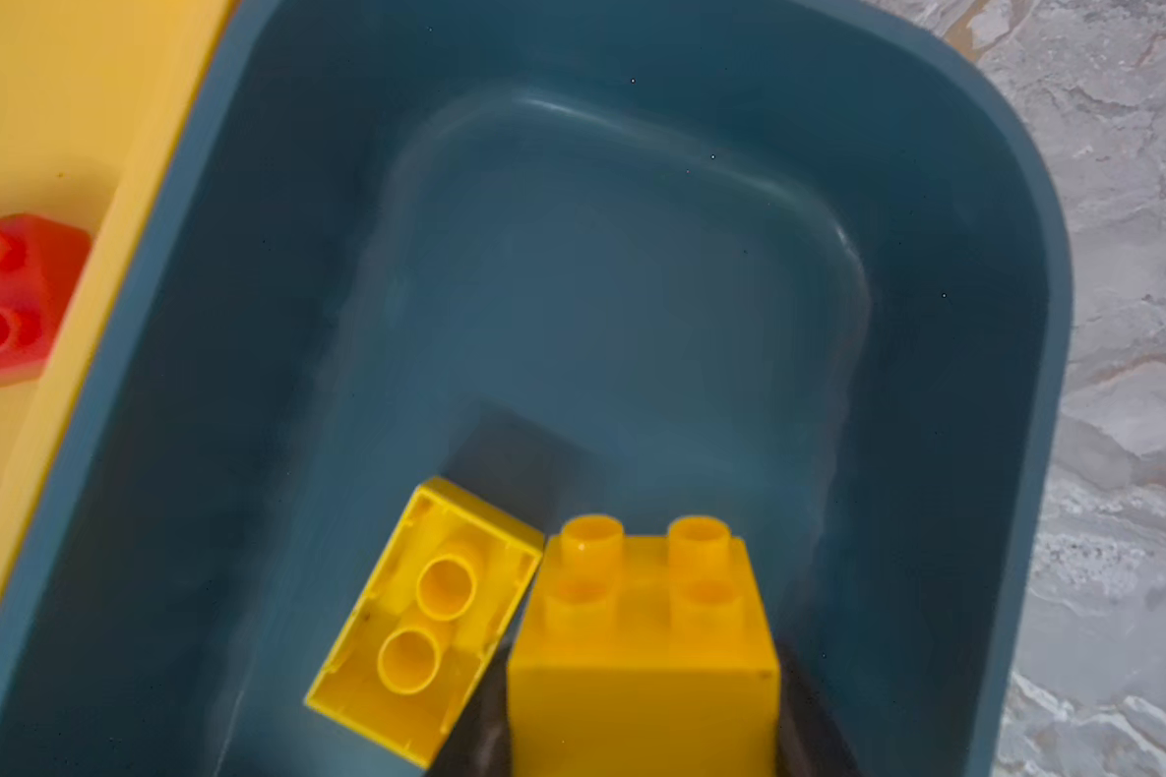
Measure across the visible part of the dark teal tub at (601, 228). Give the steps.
Real span: about 16.3 cm
Edges: (91, 372), (1030, 544)
Span in the image = sqrt((1030 - 91)^2 + (544 - 372)^2) = 955 px
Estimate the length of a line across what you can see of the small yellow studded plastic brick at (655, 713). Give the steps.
Real span: about 3.1 cm
Edges: (508, 713), (777, 713)
Span in the image = 777 - 508 = 269 px
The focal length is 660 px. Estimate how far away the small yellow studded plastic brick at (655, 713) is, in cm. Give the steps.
Distance = focal length * real span / span in the image = 660 * 3.1 / 269 = 7.6 cm
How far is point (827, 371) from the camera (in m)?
0.185
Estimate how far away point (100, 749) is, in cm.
12.1
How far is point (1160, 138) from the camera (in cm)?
21.2
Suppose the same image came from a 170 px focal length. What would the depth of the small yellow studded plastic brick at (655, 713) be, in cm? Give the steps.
Distance = focal length * real span / span in the image = 170 * 3.1 / 269 = 2.0 cm
